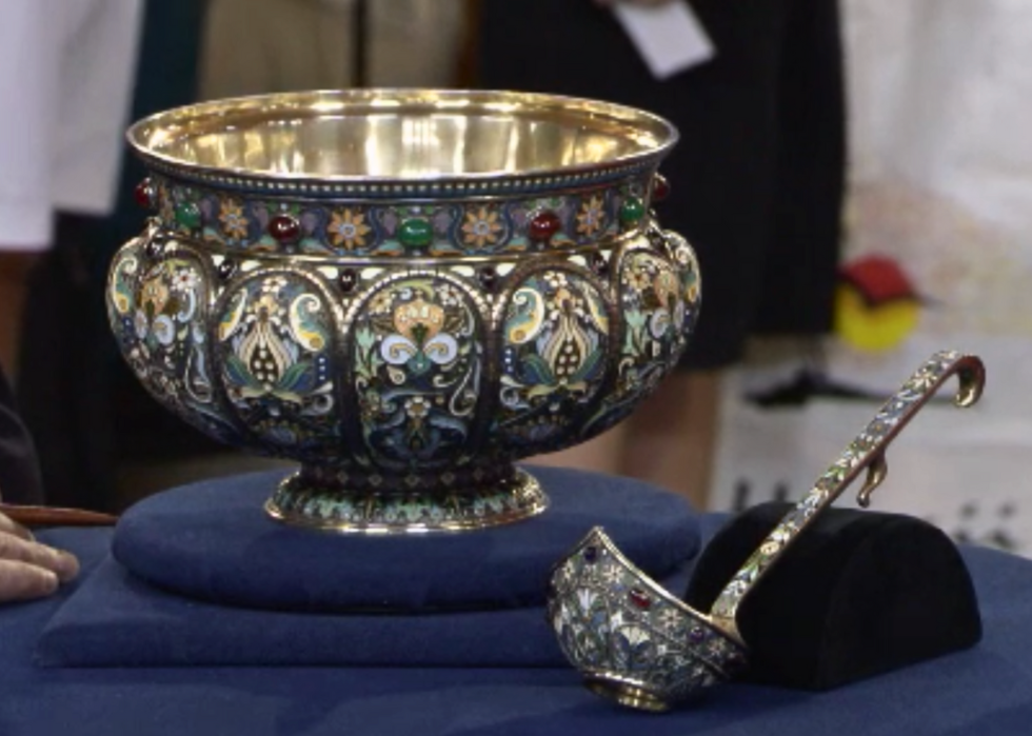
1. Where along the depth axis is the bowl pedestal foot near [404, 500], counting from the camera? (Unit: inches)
86.6 inches
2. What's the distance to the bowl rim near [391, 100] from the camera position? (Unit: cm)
234.2 centimetres
